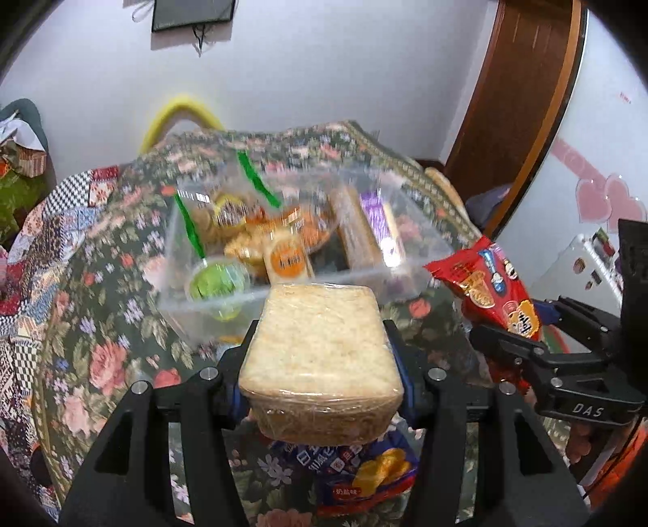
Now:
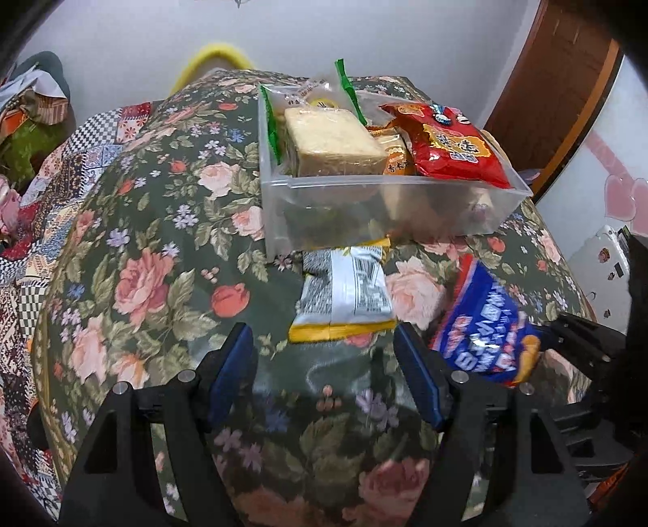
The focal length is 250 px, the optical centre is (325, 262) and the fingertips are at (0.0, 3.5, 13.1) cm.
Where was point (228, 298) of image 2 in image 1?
[165, 380]
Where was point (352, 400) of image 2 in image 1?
[254, 461]
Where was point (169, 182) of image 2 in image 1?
[121, 277]
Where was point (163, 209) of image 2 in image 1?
[116, 304]
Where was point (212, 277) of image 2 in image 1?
[154, 364]
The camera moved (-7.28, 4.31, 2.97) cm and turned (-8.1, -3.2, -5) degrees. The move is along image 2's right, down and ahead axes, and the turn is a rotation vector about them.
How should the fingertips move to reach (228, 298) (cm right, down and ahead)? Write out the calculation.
Match in image 1: (165, 380)
Lens distortion: too large to triangulate
Depth: about 15.9 cm
Right of the camera: about -6.6 cm
Down from the camera: about 2.5 cm
Offset = (right, down, depth) - fingertips = (-6.6, 2.5, 15.9) - (0.0, 3.5, 13.1) = (-6.6, -1.0, 2.8) cm
If I closed now, would that point be between the fingertips? no
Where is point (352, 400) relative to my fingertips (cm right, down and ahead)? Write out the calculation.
Match in image 1: (254, 461)
Lens distortion: too large to triangulate
Depth: about 12.9 cm
Right of the camera: about 1.6 cm
Down from the camera: about 8.0 cm
Offset = (right, down, depth) - fingertips = (1.6, 8.0, 12.9) - (0.0, 3.5, 13.1) = (1.6, 4.5, -0.2) cm
If I closed now, would that point be between the fingertips? no
